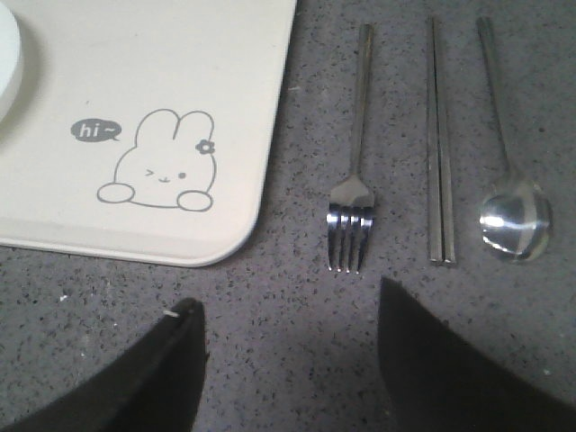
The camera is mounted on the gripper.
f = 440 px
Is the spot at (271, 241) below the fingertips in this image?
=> No.
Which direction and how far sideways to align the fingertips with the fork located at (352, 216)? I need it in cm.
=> 3 centimeters right.
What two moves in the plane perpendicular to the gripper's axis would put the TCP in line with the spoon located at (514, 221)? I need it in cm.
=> 12 centimeters right / 2 centimeters down.
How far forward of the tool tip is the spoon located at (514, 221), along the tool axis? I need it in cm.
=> Around 12 centimeters.
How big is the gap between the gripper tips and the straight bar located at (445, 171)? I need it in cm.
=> Around 17 centimeters.
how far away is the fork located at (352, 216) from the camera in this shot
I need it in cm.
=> Around 24 centimeters.
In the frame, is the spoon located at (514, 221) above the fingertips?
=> Yes.
